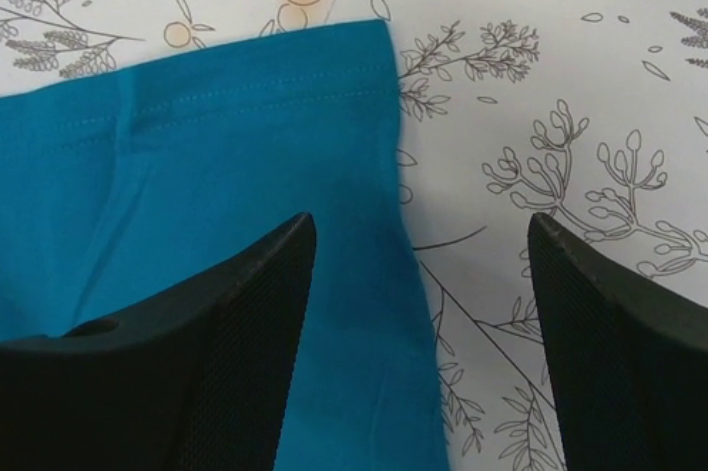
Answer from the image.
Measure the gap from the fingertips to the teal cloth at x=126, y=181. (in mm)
96 mm
